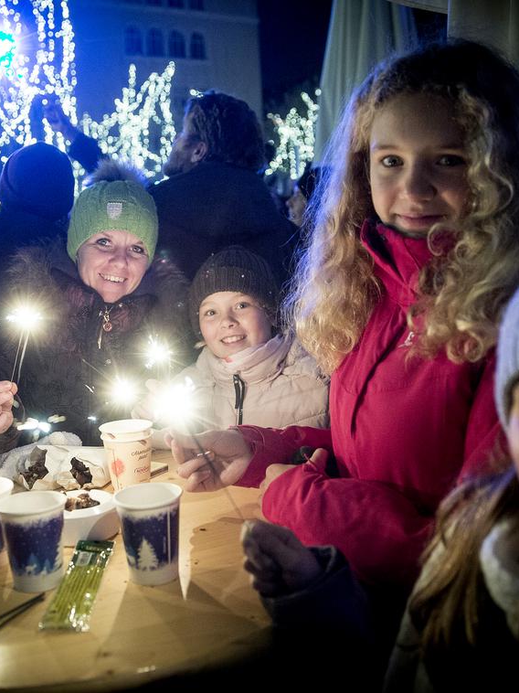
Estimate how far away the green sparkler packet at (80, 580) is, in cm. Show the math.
Edge pixels: (90, 540), (61, 631)
Real size ≈ 25.4 cm
Apparent size = sqrt((90 - 61)^2 + (631 - 540)^2) = 96 px
Focal length ≈ 590 px
Distance = focal length * real size / apparent size = 590 * 25.4 / 96 = 156.1 cm
